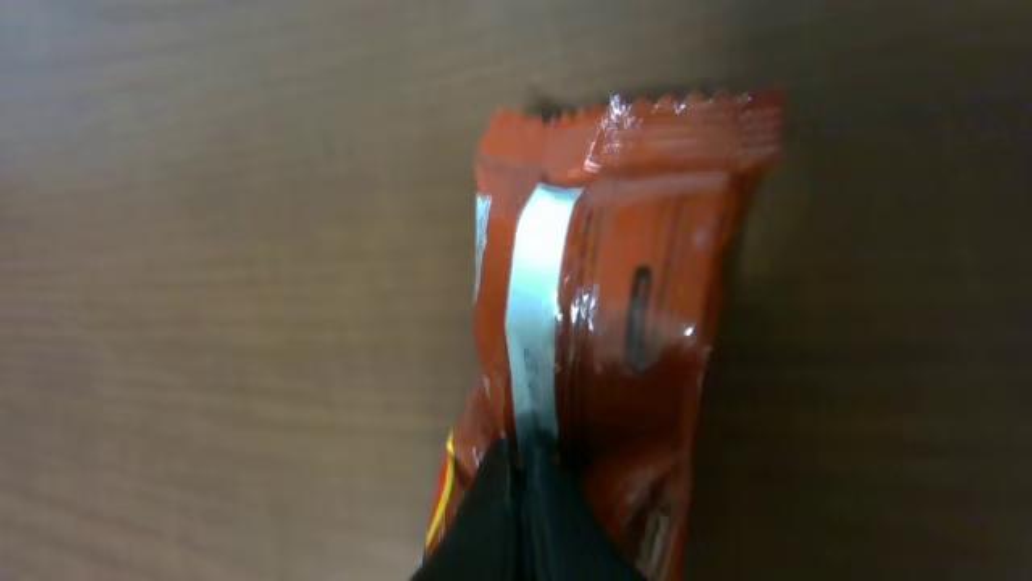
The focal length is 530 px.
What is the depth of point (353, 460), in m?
0.120
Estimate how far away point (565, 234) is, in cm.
9.3
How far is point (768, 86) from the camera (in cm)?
10.1
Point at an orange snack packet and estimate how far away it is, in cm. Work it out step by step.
Position in the image: (618, 184)
Endpoints: (475, 306), (712, 337)
Apparent span = √((712 - 475)² + (337 - 306)²) = 239 px
Real span ≈ 4.3 cm
Depth = focal length × real span / apparent span = 530 × 4.3 / 239 = 9.5 cm
